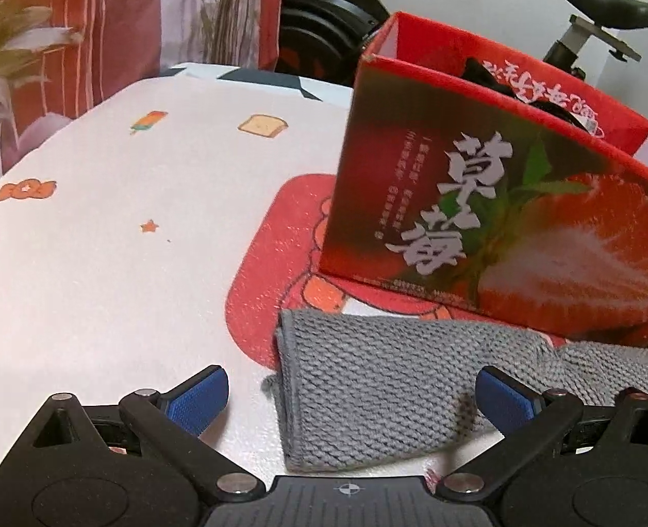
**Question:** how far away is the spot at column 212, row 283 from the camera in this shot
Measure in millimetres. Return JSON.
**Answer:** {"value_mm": 208}

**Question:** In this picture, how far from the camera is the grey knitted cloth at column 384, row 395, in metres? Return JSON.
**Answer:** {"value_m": 0.147}

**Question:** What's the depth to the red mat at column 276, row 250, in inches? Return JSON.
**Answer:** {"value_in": 9.2}

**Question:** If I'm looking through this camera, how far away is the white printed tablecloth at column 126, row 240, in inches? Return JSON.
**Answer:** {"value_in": 8.7}

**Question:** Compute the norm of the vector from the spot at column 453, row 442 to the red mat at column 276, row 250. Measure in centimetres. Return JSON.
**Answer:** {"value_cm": 14.7}

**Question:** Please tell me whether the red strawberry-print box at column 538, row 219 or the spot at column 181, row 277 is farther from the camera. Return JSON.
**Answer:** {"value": "spot at column 181, row 277"}

